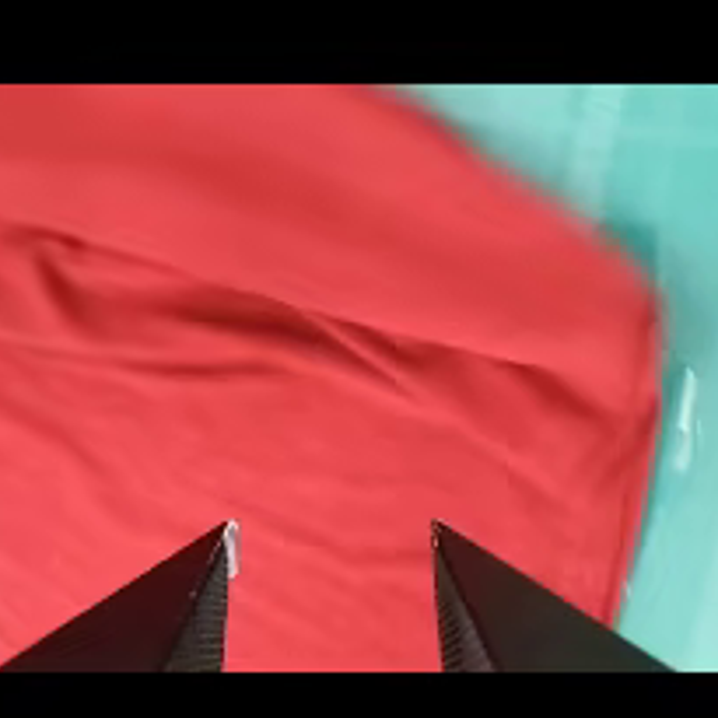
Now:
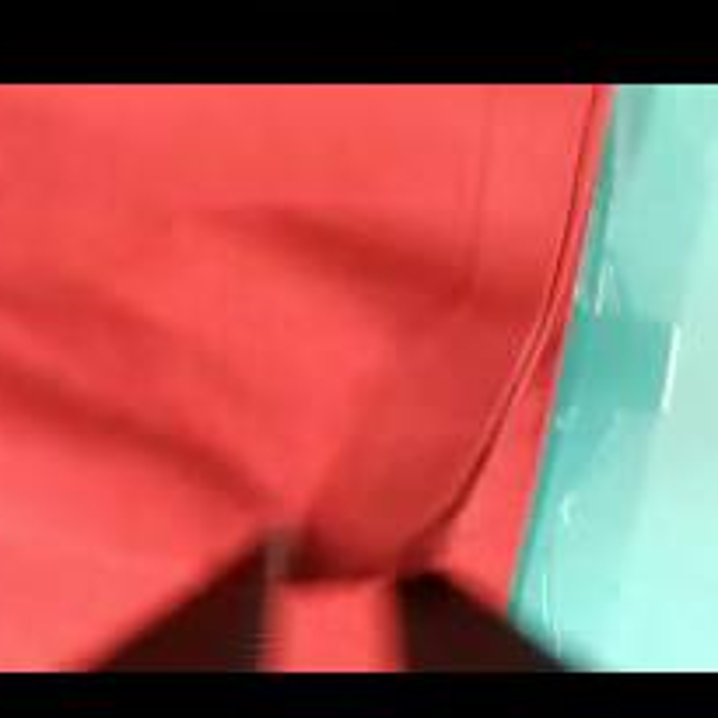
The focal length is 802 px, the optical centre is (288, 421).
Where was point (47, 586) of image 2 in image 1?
[263, 575]
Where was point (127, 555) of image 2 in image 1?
[333, 554]
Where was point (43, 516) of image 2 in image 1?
[272, 518]
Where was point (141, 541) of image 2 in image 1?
[346, 543]
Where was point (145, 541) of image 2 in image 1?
[349, 544]
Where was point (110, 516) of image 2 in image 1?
[325, 522]
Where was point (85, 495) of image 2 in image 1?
[309, 504]
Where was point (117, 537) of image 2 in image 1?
[327, 539]
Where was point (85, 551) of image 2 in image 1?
[300, 549]
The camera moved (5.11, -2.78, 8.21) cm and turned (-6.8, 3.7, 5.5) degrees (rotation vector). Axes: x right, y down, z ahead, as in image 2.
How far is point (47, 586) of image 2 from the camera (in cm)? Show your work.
Same point in image 1: (263, 575)
Lens distortion: small
With the camera's turn undone = (263, 575) rotated by (6.8, -3.7, -5.5) degrees = (222, 483)
Shift in x = 222 - 47 = 175 px
Pixels from centre = 222 - 288 = -66 px
Depth = (focal length × move right - pixels from centre × move ahead) / shift = (802 × 5.11 - (-66) × 8.21) / 175 = (4098.22 - (-541.86)) / 175 = 4640.08 / 175 = 26.5 cm
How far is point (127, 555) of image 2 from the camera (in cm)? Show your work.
Same point in image 1: (333, 554)
Lens distortion: small
With the camera's turn undone = (333, 554) rotated by (6.8, -3.7, -5.5) degrees = (289, 455)
Shift in x = 289 - 127 = 162 px
Pixels from centre = 289 - 288 = 1 px
Depth = (focal length × move right - pixels from centre × move ahead) / shift = (802 × 5.11 - 1 × 8.21) / 162 = (4098.22 - 8.21) / 162 = 4090.01 / 162 = 25.2 cm
